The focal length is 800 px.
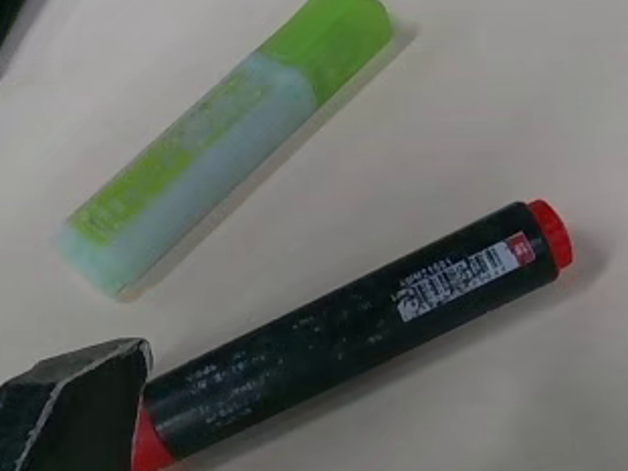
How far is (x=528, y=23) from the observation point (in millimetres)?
233

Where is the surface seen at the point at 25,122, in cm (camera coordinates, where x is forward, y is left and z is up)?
(27.5, 9.7, 3.8)

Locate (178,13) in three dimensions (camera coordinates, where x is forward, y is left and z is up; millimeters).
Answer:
(286, 47, 78)

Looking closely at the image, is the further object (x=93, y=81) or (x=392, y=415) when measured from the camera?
(x=93, y=81)

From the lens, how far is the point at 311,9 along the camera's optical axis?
240mm

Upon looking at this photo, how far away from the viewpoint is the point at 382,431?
0.168 m

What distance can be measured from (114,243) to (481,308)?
0.096 metres

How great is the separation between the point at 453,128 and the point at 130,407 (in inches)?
5.58

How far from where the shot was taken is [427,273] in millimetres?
174

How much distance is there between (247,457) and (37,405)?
10.6 cm

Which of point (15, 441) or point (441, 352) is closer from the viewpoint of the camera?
point (15, 441)

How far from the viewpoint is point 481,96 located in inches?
8.66

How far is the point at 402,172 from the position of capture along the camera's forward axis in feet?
0.691

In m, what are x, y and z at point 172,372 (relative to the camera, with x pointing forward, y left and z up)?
(0.180, 0.032, -0.031)

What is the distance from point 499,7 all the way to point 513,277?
104 millimetres

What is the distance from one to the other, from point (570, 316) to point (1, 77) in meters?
0.223

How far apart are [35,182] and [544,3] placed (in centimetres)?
16.4

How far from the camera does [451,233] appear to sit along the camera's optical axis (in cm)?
19.4

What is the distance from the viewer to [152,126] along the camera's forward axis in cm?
25.2

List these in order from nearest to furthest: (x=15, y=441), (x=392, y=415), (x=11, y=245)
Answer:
(x=15, y=441) → (x=392, y=415) → (x=11, y=245)

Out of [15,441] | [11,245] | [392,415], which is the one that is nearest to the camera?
[15,441]

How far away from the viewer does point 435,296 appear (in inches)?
6.79
